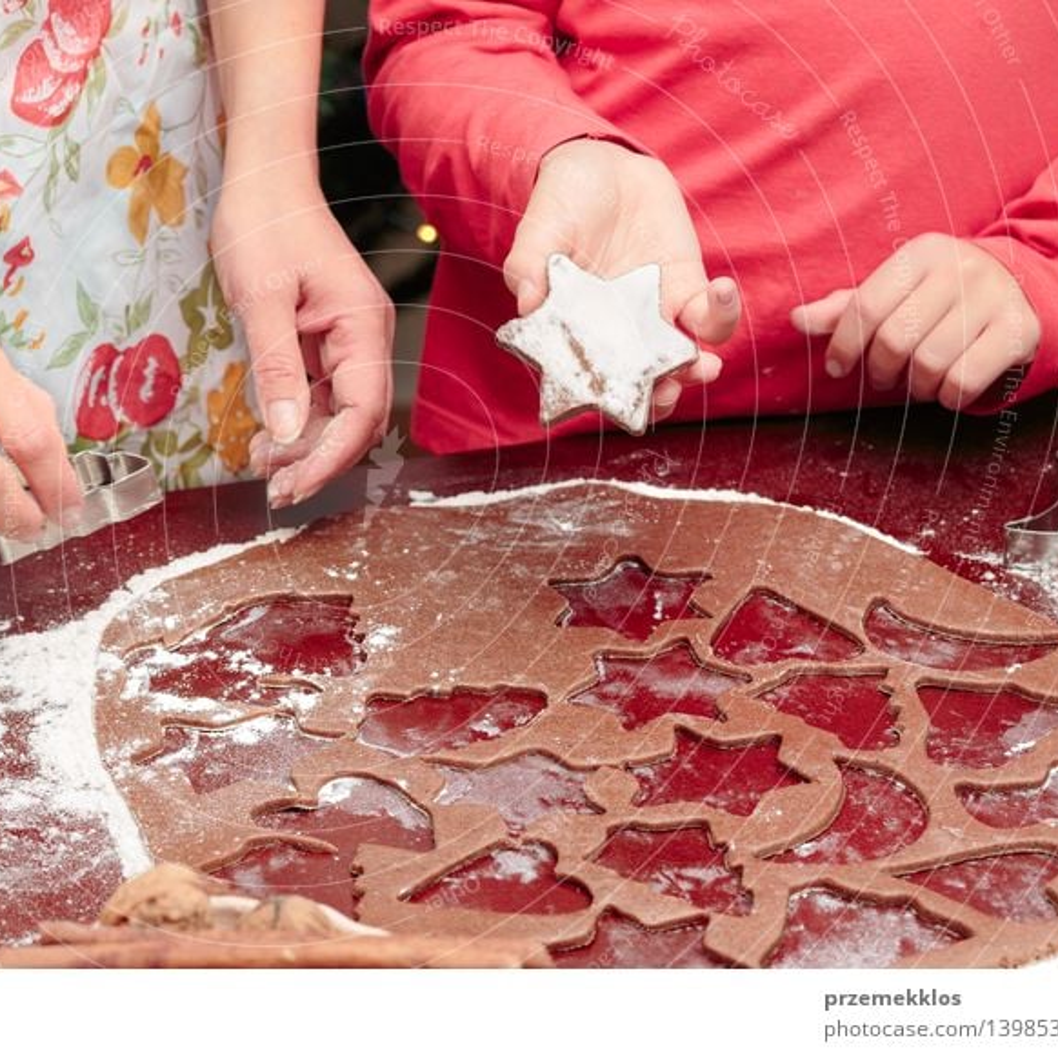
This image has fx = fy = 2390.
I need the length of the star-shaped dough cutout located at (x=598, y=344).
0.076 m
Could you estimate how far the metal cookie cutter located at (x=100, y=502) is from the camera?
0.983 m
